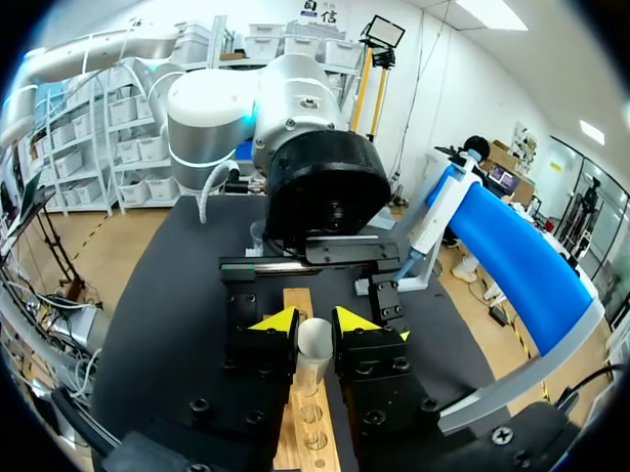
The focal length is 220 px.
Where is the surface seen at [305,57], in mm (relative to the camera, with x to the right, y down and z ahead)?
(-13, -233, 212)

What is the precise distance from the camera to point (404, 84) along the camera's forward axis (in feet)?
6.00

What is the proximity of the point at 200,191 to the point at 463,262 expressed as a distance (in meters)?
1.97

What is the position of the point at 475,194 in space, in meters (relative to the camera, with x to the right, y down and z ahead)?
(0.191, -0.049, 0.201)

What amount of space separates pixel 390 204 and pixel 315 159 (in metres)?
2.62

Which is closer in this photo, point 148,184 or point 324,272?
point 324,272

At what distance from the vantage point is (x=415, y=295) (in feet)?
1.32

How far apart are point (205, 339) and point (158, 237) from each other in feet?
1.05

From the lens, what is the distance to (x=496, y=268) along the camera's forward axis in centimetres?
16.1

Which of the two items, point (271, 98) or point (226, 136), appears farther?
point (226, 136)

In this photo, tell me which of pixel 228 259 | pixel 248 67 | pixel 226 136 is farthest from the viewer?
pixel 248 67

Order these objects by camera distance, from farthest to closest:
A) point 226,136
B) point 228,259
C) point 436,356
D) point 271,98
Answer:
point 436,356 > point 226,136 > point 271,98 > point 228,259

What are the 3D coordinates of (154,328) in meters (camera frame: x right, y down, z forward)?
(-0.270, 0.156, 0.264)

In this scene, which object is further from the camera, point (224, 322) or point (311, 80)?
point (224, 322)

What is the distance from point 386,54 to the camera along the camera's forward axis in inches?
49.49

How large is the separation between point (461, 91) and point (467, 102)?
19.9 cm

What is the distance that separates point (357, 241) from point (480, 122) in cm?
352.6

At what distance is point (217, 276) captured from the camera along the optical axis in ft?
1.26

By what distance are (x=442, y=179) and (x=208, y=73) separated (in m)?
0.32

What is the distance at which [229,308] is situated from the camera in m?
0.13

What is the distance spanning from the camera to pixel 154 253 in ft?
1.30

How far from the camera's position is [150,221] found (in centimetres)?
165.8

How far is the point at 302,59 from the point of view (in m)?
0.21
